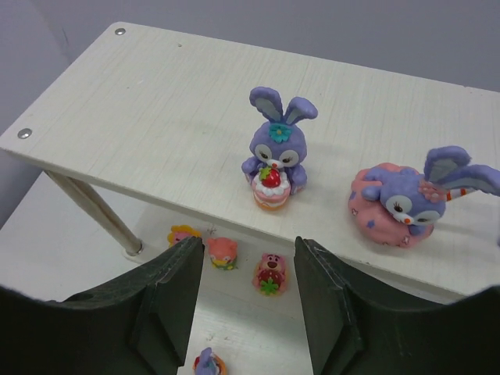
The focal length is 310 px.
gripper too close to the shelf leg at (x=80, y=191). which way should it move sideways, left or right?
Right
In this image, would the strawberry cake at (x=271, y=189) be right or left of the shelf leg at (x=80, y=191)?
Right
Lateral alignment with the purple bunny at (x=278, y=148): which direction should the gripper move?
Right
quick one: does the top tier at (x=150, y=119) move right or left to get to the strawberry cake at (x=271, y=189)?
Right
